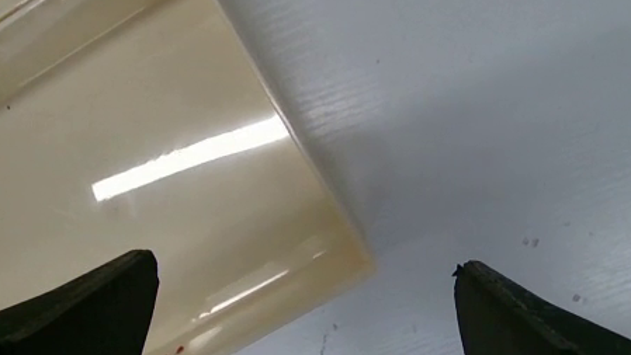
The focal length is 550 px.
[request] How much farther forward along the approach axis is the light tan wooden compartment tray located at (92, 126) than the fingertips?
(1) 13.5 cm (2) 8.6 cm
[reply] 1
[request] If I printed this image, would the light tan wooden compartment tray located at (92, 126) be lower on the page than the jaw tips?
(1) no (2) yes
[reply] 1
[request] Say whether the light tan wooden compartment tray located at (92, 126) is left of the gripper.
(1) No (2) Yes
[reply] 2
